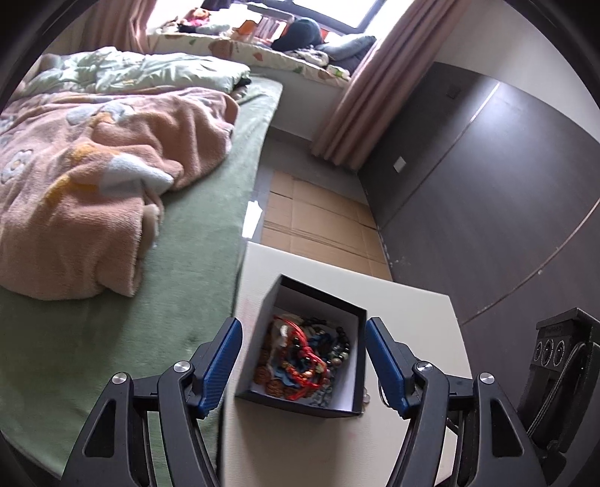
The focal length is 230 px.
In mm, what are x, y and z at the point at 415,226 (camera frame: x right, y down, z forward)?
(567, -168, 1048)

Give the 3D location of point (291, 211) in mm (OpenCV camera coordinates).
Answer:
(-50, -239, 1118)

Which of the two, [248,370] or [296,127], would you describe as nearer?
[248,370]

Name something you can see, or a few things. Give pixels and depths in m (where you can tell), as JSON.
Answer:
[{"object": "white table", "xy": [412, 311], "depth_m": 0.362}, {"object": "pink blanket", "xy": [93, 187]}, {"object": "green sheet", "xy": [195, 299], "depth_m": 0.226}, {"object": "dark wall panel", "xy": [487, 187], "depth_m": 0.666}, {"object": "black open box", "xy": [357, 359], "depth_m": 0.208}]

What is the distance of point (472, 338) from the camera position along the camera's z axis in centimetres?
61.8

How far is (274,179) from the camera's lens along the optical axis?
4.029 feet

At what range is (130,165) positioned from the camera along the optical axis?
0.595 feet

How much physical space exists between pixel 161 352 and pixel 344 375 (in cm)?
18.3

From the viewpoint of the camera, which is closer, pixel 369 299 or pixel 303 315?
pixel 303 315

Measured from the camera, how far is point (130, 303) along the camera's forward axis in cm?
18.5

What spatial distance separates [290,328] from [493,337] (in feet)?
2.451

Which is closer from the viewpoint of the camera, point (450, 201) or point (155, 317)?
point (155, 317)

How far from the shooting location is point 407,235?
3.603ft

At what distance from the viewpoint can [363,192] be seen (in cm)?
160.4

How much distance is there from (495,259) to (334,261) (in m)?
0.686

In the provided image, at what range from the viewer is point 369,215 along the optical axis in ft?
4.676

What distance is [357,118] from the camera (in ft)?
4.266

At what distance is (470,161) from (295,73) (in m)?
1.193
